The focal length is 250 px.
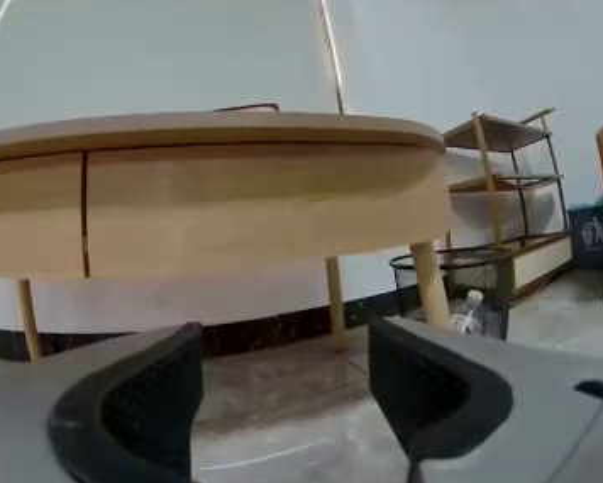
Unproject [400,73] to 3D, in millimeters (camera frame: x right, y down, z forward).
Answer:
(472, -752, 979)

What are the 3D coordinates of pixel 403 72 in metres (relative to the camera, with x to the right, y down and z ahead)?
(0.496, -0.772, 0.990)

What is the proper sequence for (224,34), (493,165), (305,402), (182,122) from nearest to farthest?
(182,122)
(305,402)
(224,34)
(493,165)

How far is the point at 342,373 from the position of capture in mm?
582

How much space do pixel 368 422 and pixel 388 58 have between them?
1302 mm

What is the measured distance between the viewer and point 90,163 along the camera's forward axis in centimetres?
17.3

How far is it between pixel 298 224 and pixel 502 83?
6.041 ft

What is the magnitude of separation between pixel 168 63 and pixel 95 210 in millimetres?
1011

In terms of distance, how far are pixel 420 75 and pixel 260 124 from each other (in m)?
1.264

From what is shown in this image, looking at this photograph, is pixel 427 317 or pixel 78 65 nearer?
pixel 427 317

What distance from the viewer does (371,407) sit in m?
0.447

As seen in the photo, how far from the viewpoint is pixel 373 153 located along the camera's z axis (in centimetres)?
25.6

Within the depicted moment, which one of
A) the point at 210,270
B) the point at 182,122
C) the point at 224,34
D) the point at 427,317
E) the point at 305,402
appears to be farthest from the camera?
the point at 224,34

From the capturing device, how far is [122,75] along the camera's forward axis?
0.740 metres

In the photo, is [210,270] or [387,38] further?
[387,38]

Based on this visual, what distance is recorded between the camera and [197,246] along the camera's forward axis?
8.14 inches

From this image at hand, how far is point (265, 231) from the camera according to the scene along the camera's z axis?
0.224 metres

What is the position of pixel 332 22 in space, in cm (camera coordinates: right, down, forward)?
(19.0, -115.8, 106.3)

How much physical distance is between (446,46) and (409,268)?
5.092ft

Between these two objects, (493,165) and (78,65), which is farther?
(493,165)

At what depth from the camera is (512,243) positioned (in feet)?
3.806

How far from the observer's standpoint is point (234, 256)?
0.217 metres

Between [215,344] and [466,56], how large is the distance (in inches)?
79.62
